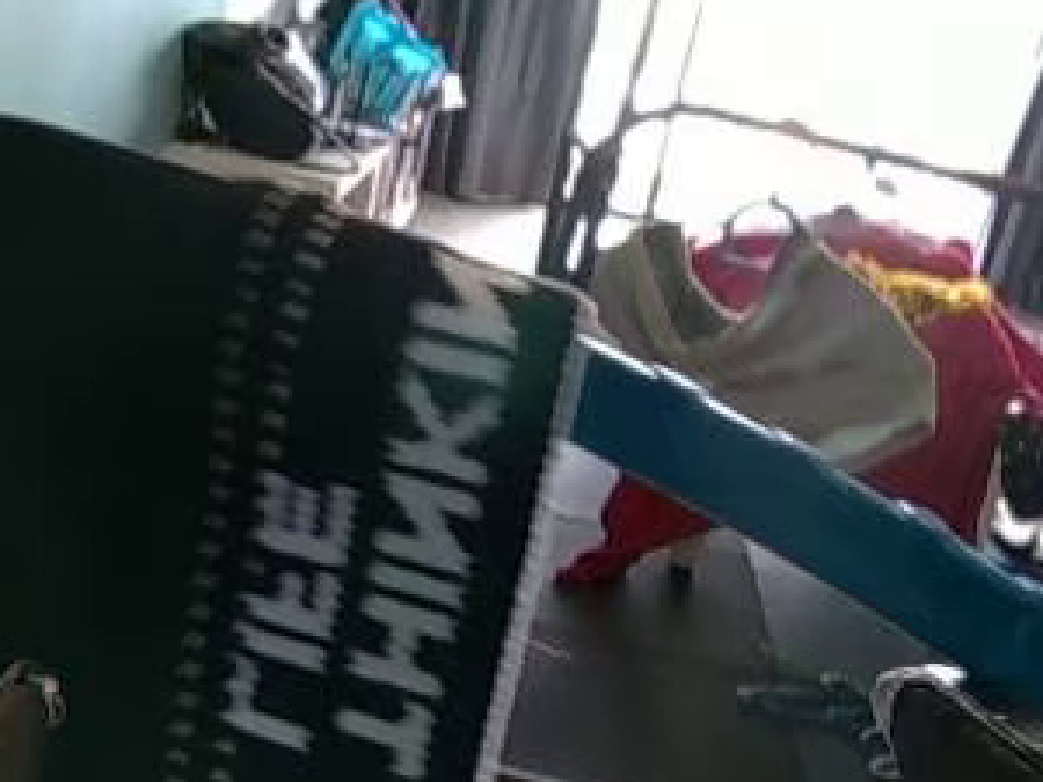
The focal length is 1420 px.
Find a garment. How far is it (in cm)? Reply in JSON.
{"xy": [818, 366], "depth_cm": 104.6}
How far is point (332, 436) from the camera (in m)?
0.128
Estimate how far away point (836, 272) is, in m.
1.038
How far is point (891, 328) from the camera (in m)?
1.020
